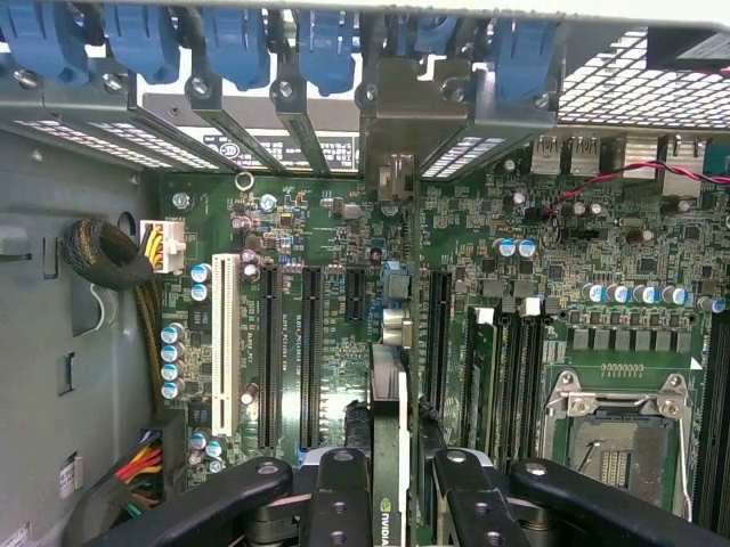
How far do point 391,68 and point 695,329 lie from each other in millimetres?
214

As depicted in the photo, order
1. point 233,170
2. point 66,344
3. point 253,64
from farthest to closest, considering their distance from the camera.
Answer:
point 233,170
point 66,344
point 253,64

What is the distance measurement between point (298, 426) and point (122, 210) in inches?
5.11

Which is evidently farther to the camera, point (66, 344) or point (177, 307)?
point (177, 307)

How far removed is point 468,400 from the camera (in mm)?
224

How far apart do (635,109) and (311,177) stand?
13.4 cm

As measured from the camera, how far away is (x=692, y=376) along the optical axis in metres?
0.23

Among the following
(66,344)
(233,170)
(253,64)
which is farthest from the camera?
(233,170)

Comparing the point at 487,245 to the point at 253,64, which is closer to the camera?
the point at 253,64

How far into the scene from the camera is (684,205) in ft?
0.68

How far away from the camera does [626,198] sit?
21.7cm

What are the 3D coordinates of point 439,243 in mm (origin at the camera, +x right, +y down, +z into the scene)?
(37, -17, 218)

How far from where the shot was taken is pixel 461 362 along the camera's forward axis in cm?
22.2

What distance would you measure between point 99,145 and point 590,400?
0.787 feet

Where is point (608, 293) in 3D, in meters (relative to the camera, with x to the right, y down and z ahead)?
(0.120, 0.007, 0.219)

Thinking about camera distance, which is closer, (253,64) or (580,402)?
(253,64)

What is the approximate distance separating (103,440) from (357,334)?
0.388ft

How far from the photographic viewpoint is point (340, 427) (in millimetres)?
226

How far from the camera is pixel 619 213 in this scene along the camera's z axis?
0.716 ft

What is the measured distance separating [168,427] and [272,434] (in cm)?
4.9

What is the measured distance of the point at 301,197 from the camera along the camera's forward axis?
0.21 m

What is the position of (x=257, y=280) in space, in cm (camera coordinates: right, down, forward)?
(-5.1, 0.1, 21.6)

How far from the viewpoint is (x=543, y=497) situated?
92 mm
